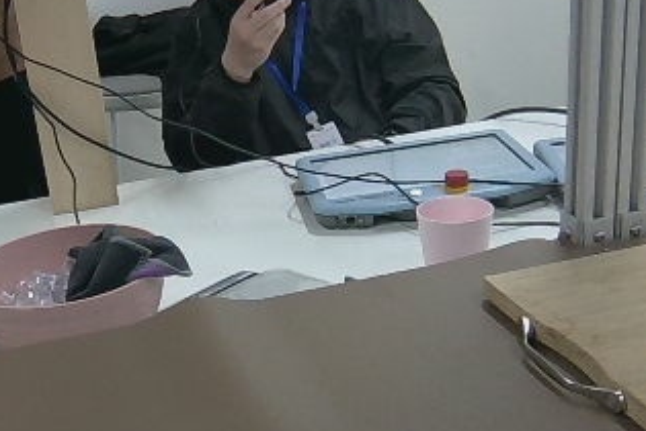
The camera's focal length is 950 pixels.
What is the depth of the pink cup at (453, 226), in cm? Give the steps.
Physical size: about 7.1 cm
Endpoints: (419, 233), (491, 220)
Apparent size = sqrt((491 - 419)^2 + (233 - 220)^2) = 73 px
Distance from the camera = focal length * physical size / apparent size = 950 * 7.1 / 73 = 92.4 cm
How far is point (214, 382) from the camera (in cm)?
65.7
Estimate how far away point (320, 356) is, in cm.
67.3
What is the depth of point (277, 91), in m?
1.657
